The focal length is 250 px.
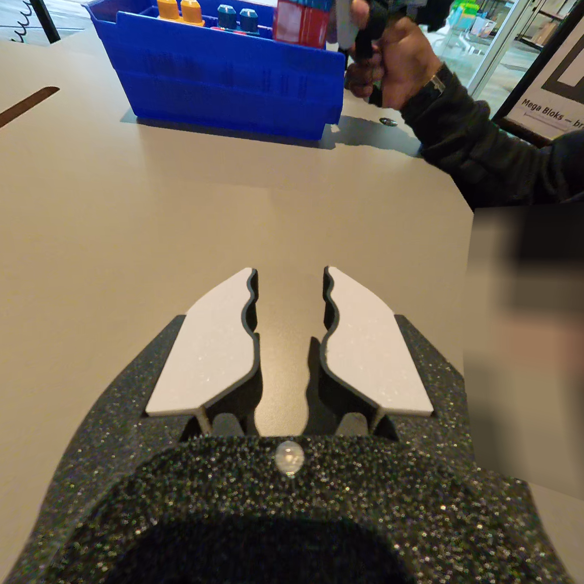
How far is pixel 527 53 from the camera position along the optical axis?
11.885 feet

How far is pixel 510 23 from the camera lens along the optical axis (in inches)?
76.95

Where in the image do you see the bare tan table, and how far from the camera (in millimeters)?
(158,205), 249 millimeters

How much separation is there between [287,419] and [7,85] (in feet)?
1.872

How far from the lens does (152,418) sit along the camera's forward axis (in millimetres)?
60

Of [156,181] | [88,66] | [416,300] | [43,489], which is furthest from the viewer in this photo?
[88,66]

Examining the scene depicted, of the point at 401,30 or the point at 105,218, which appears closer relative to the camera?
the point at 105,218

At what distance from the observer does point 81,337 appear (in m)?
0.167

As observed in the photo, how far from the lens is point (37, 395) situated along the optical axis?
0.145 m

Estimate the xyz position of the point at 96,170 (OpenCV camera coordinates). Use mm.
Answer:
(-212, -132, 266)

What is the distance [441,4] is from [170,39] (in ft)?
1.065

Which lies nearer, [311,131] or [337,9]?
[337,9]

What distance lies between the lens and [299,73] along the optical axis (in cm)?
29.8

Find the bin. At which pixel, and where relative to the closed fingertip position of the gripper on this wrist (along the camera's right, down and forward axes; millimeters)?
(227, 82), offset (-80, -251, 161)

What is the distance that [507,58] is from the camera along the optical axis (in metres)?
3.480

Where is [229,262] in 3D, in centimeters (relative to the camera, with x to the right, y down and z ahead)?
(-5.6, -2.7, 22.1)

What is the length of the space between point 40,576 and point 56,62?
0.662 meters

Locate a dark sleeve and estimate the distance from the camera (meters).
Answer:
(489,158), 0.348 meters

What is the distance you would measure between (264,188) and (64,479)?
29.0 cm

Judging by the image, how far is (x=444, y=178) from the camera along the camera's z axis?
14.37 inches
